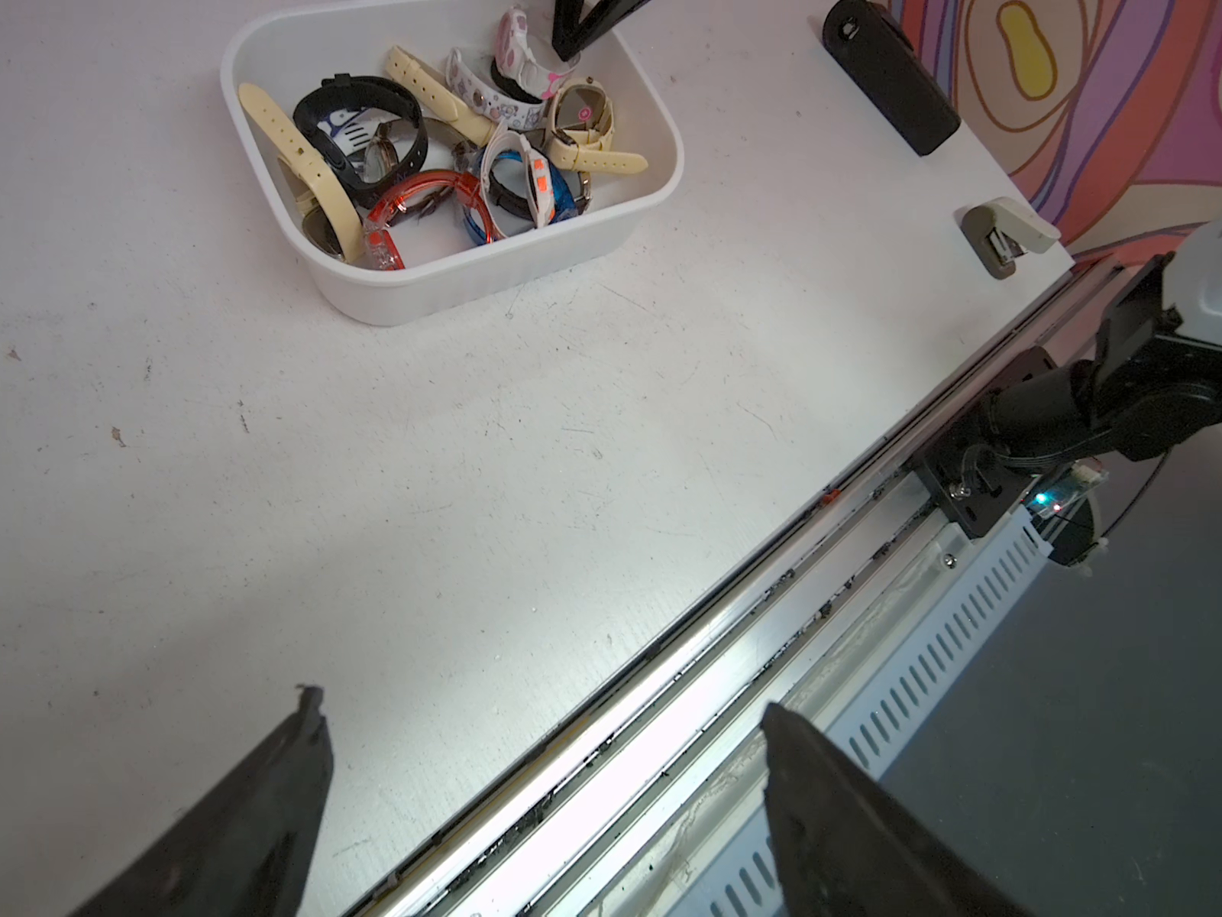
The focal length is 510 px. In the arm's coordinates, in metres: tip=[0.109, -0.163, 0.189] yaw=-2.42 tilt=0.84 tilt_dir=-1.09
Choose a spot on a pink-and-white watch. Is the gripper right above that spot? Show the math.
Pink-and-white watch: pixel (515, 40)
Where the gripper would land: (447, 679)
Error right in the picture: about 0.016 m
Error up in the picture: about 0.345 m
Picture right, in the arm's axes = (cos(yaw), sin(yaw)) = (cos(-2.42), sin(-2.42)) = (-0.751, -0.661)
Picture up, in the arm's axes = (-sin(yaw), cos(yaw)) = (0.661, -0.751)
Move = error right * picture right + error up * picture up = 0.016 * (-0.751, -0.661) + 0.345 * (0.661, -0.751) = (0.216, -0.270) m
Target = tip + move = (0.109, -0.163) + (0.216, -0.270) = (0.325, -0.433) m
Distance to move = sqrt(0.216^2 + (-0.270)^2) = 0.346 m
Lined up (within 0.02 m)? 0.346 >= 0.02, so no
